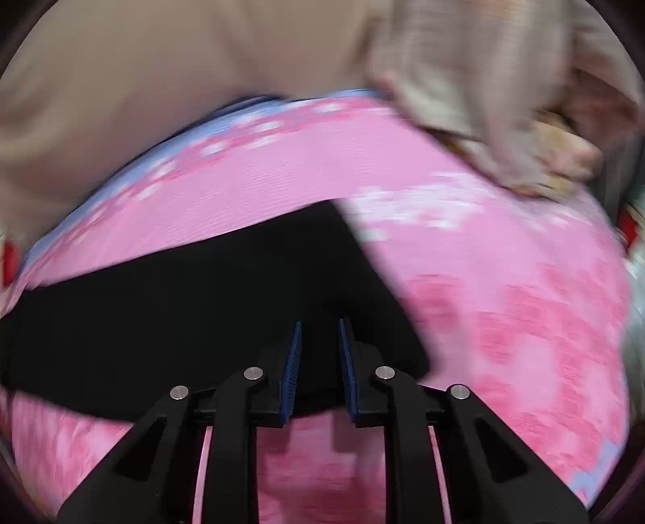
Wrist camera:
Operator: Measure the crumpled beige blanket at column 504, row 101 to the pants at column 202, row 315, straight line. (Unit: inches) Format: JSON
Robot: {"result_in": 13.7}
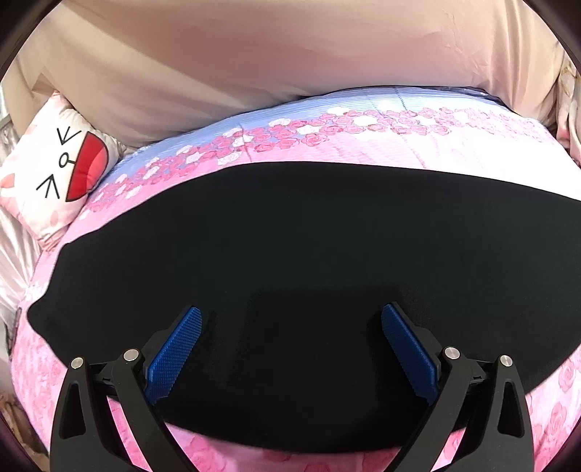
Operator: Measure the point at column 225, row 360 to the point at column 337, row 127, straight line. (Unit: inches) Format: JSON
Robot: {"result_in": 12.3}
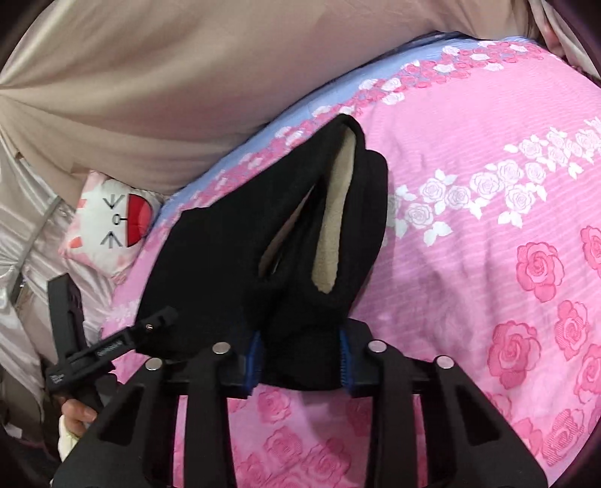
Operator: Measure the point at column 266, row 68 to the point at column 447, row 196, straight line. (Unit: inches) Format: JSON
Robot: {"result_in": 14.1}
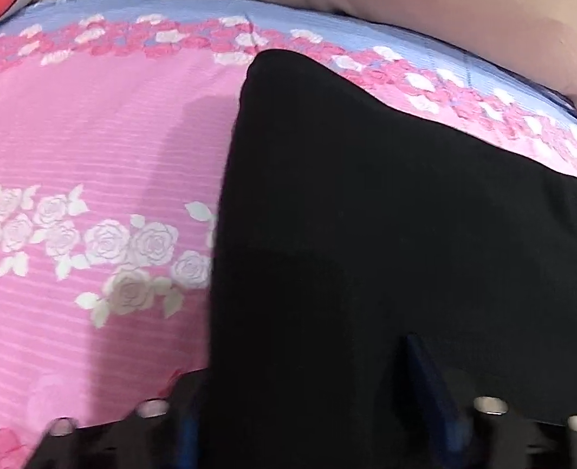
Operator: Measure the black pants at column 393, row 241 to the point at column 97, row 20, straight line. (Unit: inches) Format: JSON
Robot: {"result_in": 17.3}
